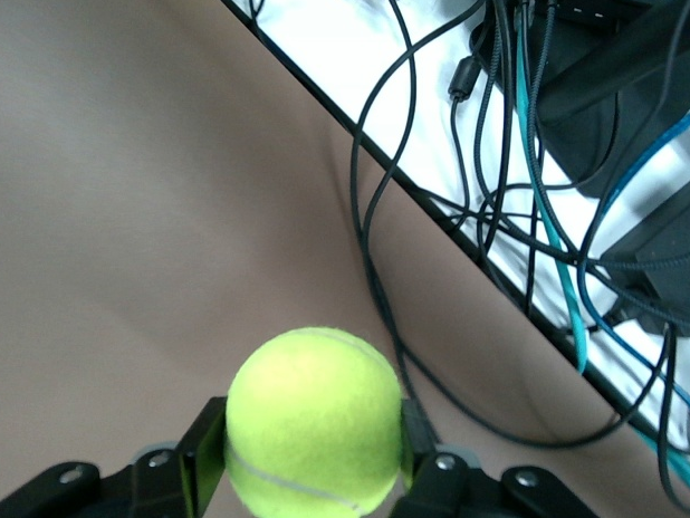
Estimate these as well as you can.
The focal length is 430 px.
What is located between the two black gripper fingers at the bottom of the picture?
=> A tennis ball
Out of the ball located at (315, 424) and pixel (319, 104), which is closer in? Format: JSON
=> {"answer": "ball located at (315, 424)"}
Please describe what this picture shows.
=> A black gripper is positioned around a yellow-green tennis ball in front of a plain beige surface, with a tangle of black, blue and teal cables on a white surface at the upper right.
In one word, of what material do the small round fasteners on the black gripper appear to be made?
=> Metal
